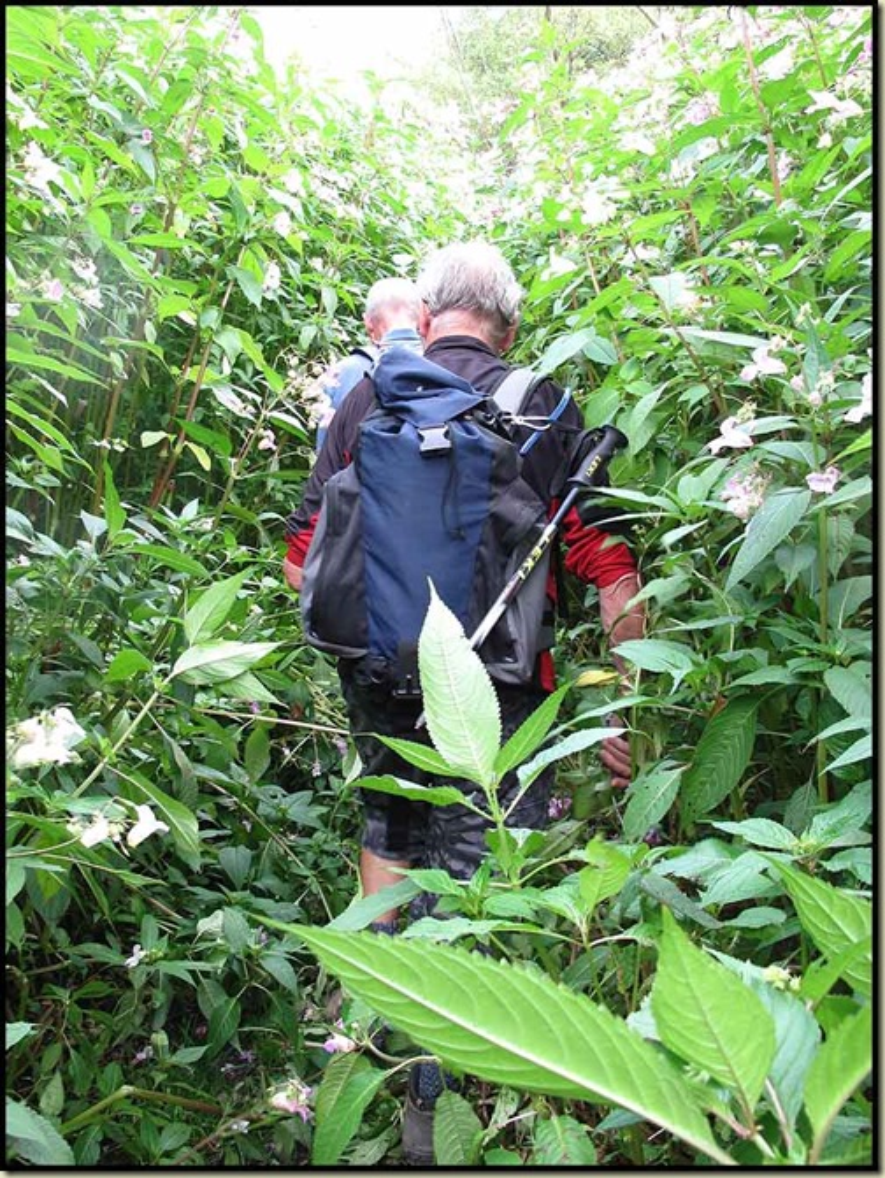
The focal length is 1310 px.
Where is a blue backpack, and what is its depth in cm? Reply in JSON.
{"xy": [427, 527], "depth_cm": 220.1}
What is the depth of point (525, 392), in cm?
234.9
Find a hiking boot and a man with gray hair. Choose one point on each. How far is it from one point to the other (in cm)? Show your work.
Hiking boot: pixel (422, 1112), depth ≈ 210.7 cm
Man with gray hair: pixel (374, 706), depth ≈ 234.8 cm
Offset across the image ≈ 63.9 cm
Depth offset = 234.8 − 210.7 = 24.1 cm
Straight-line distance = √(offset across the image² + depth offset²) = √(63.9² + 24.1²) = 68.3 cm
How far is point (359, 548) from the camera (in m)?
2.247
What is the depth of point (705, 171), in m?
2.437
